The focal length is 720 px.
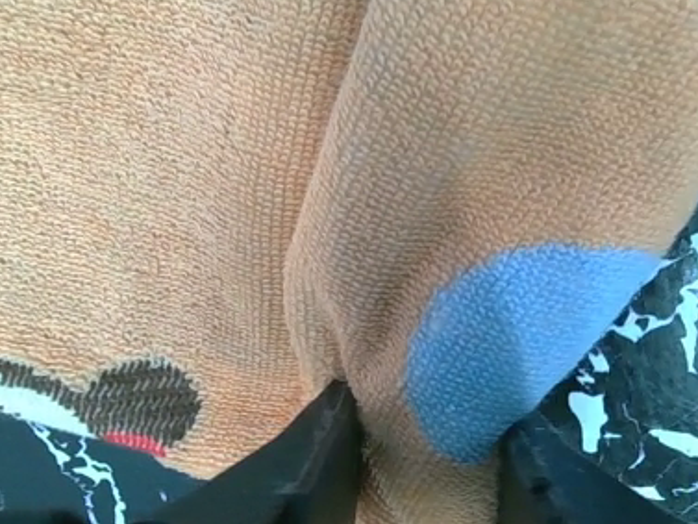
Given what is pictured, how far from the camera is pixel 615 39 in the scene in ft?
0.334

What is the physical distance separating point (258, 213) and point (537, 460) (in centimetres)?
7.4

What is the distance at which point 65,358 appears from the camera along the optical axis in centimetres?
16.6

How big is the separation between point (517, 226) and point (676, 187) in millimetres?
25

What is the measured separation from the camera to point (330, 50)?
0.432 feet

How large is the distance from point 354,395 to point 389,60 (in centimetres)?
6.0

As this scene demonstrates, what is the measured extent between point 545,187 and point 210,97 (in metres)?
0.068

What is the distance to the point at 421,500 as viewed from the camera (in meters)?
0.133

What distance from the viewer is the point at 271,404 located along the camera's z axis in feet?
0.514

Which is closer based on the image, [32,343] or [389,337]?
[389,337]

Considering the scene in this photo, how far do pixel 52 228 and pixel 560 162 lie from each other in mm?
106

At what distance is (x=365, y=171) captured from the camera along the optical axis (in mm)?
121

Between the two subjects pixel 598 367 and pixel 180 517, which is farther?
pixel 598 367

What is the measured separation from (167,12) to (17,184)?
48 millimetres

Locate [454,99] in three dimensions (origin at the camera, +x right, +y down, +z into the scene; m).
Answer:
(0.016, -0.025, 0.112)

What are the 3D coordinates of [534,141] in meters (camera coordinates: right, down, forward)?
(0.028, -0.018, 0.110)

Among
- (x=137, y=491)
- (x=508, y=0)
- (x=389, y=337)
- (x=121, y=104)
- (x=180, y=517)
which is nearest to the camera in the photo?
(x=180, y=517)

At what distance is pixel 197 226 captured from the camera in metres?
0.151

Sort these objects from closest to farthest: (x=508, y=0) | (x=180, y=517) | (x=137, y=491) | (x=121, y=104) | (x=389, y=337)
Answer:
(x=180, y=517)
(x=508, y=0)
(x=389, y=337)
(x=121, y=104)
(x=137, y=491)

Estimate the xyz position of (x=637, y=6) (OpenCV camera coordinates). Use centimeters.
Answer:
(4.1, -3.6, 10.0)

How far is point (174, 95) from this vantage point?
145mm

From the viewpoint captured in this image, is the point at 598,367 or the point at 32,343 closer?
the point at 598,367

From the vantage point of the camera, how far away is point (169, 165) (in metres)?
0.149
